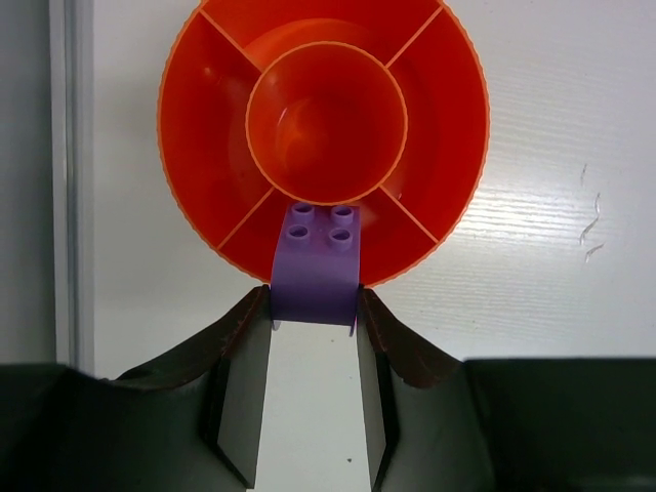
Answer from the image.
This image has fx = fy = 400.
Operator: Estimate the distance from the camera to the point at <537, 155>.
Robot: 27.6 cm.
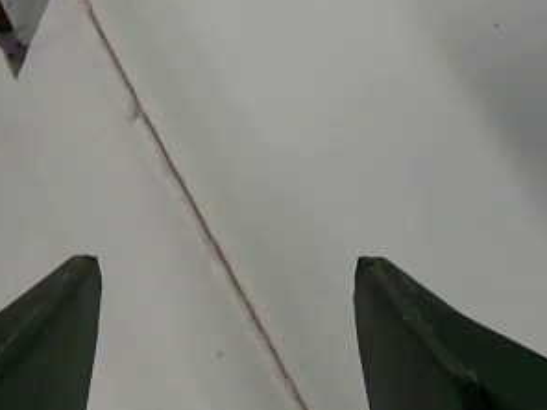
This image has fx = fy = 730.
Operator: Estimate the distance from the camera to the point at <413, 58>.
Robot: 31.7 cm.
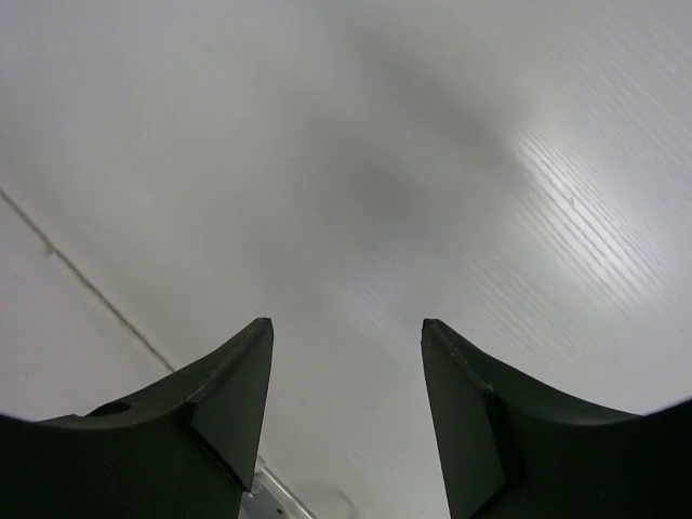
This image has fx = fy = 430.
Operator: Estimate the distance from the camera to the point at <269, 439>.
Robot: 38.5 cm.
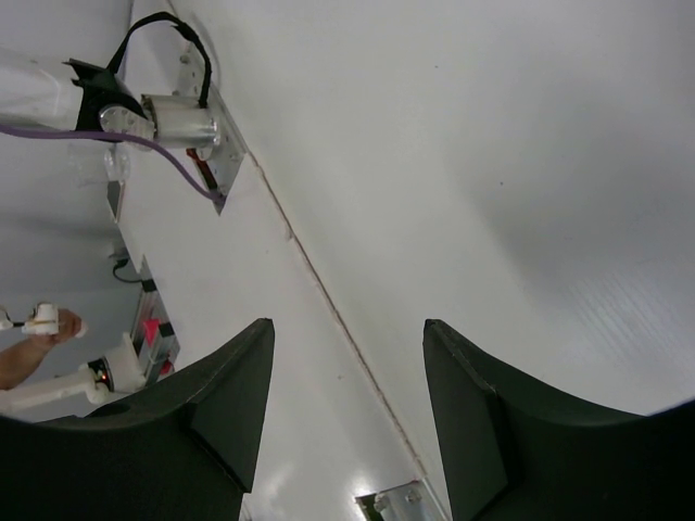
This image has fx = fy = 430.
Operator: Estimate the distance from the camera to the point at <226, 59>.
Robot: 52.1 cm.
